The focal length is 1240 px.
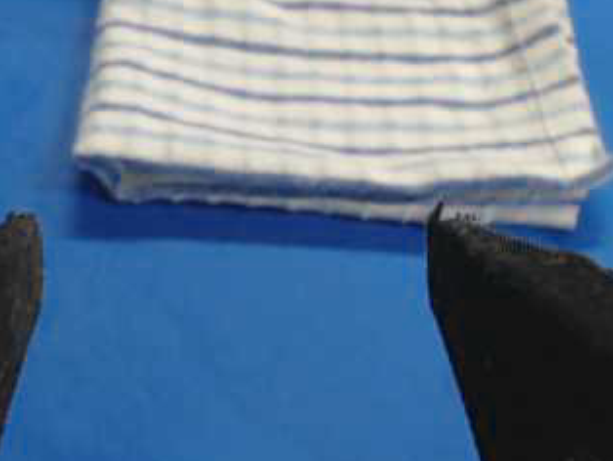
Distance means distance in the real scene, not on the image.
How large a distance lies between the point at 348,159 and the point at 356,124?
0.077ft

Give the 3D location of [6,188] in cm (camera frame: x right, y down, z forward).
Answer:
(-10.4, -1.5, 42.6)

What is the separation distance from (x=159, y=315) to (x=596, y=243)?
15.4cm

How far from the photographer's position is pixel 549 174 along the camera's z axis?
16.75 inches

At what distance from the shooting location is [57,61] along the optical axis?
0.475m

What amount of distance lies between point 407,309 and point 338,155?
0.063m

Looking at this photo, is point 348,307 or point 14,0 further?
point 14,0

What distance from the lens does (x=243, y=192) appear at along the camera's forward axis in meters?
0.429

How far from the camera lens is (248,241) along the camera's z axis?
42.3 cm

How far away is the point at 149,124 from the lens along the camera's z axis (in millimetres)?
427

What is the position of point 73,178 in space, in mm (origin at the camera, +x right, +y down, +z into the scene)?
(-82, -18, 433)

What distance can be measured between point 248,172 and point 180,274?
0.042 m

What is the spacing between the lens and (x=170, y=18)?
47.8cm

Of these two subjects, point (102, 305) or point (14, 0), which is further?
point (14, 0)

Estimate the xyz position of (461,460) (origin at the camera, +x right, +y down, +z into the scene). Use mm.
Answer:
(45, 67, 372)

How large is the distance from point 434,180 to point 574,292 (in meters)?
0.306

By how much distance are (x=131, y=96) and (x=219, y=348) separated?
4.00 inches

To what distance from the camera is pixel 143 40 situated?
46.5cm

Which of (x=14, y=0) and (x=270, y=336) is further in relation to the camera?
(x=14, y=0)

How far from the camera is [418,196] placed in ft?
1.399

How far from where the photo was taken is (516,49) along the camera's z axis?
19.05 inches
